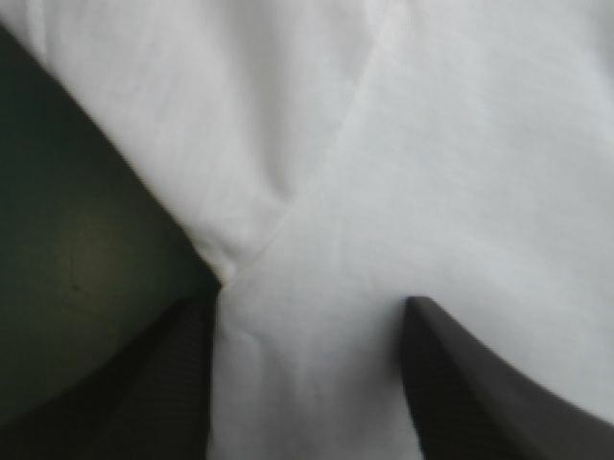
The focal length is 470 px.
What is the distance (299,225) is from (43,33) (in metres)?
0.07

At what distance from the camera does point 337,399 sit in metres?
0.12

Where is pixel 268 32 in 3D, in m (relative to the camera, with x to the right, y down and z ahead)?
(-0.008, -0.042, 0.114)

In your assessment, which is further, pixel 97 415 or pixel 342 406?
pixel 342 406

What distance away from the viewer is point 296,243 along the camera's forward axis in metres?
0.12

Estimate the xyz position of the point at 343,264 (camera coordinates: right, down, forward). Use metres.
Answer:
(0.010, 0.014, 0.117)

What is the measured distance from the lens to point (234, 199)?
0.365 ft

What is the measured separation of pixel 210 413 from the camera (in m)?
0.12

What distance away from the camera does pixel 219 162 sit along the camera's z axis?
11.2 centimetres

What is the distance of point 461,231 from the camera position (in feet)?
0.39

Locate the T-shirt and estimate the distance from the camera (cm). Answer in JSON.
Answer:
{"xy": [384, 163], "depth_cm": 11.8}

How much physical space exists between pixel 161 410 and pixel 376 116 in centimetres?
8.1

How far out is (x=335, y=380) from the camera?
119 millimetres

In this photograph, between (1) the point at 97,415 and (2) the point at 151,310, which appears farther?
(2) the point at 151,310

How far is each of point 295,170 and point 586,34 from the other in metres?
0.08

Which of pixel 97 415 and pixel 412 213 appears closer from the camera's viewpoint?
pixel 97 415

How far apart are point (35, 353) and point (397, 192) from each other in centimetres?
9.9

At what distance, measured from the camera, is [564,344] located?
0.12 m
